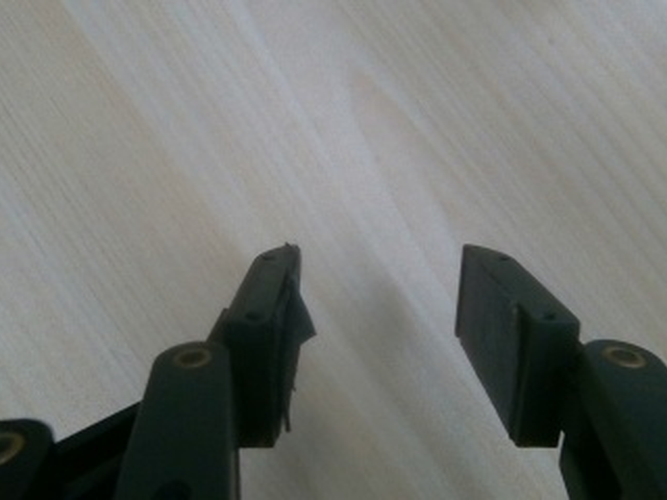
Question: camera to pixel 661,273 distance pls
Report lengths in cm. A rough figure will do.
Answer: The camera is 15 cm from pixel 661,273.

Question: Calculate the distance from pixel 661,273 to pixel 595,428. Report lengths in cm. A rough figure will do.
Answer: Somewhere around 12 cm.

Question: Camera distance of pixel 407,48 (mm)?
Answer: 157 mm from the camera.

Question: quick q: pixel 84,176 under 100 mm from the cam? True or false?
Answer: False

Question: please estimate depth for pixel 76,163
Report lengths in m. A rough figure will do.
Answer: About 0.15 m from the camera.

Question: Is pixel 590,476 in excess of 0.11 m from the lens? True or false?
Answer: False

